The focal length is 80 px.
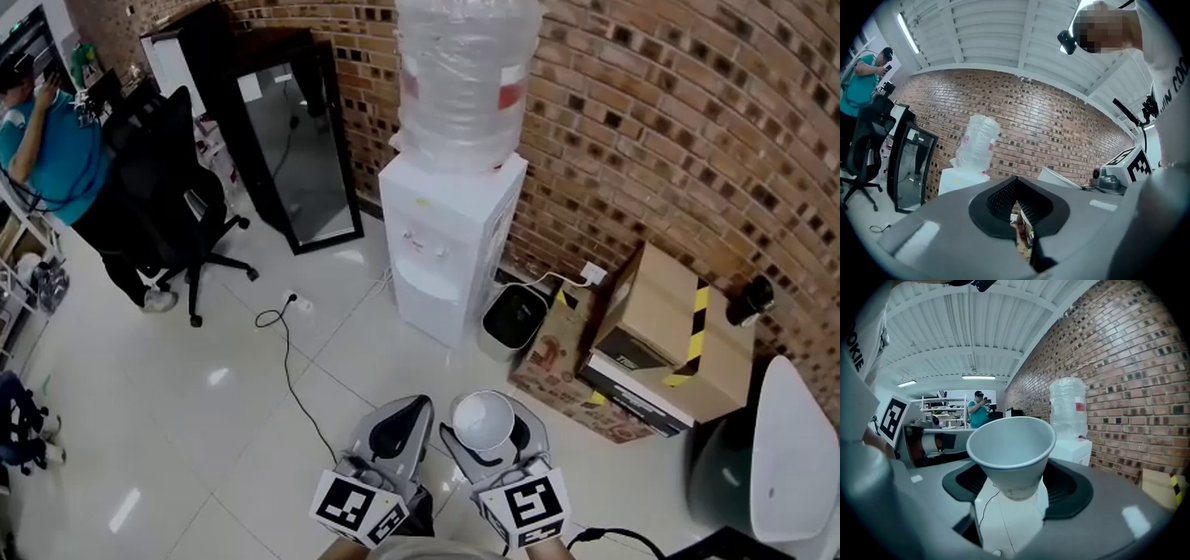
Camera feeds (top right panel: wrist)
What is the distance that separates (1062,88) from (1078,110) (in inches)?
19.43

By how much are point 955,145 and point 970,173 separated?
1.793 ft

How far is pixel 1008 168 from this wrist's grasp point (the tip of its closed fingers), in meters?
0.790

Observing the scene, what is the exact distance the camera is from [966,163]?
1.633ft

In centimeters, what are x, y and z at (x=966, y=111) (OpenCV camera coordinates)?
(-64.2, -35.0, 95.4)

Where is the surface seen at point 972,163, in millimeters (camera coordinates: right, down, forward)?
(-290, 171, 512)

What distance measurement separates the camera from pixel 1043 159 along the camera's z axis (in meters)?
0.918

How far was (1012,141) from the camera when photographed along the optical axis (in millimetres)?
930

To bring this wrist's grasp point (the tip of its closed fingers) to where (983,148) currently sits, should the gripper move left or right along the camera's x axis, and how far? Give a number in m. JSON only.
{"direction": "left", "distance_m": 0.229}

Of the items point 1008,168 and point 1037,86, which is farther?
point 1037,86

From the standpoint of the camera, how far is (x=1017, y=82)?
1.179 metres

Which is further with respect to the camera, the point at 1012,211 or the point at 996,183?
the point at 1012,211

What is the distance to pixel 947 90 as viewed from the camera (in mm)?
1007

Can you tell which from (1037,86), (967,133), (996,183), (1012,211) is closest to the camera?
(996,183)

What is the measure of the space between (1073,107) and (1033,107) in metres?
0.775

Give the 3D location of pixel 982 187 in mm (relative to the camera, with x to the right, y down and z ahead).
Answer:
(-33, 49, 71)

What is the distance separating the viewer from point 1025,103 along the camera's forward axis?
108.5cm

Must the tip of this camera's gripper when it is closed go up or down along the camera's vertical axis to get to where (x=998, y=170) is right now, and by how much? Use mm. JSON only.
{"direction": "down", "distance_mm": 278}

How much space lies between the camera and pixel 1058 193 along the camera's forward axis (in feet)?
0.204

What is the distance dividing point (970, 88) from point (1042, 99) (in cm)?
111.8

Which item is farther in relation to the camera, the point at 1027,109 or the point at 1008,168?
the point at 1027,109

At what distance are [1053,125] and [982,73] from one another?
1464 millimetres

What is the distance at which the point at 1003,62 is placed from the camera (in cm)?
136.2

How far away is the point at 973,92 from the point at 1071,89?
1802 mm

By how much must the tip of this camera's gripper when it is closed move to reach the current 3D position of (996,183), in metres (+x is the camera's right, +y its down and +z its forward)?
(-0.029, -0.004, -0.026)

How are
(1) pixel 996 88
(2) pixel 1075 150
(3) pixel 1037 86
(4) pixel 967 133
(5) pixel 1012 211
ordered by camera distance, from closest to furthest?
(4) pixel 967 133
(5) pixel 1012 211
(2) pixel 1075 150
(1) pixel 996 88
(3) pixel 1037 86

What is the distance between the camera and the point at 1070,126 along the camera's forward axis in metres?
1.086
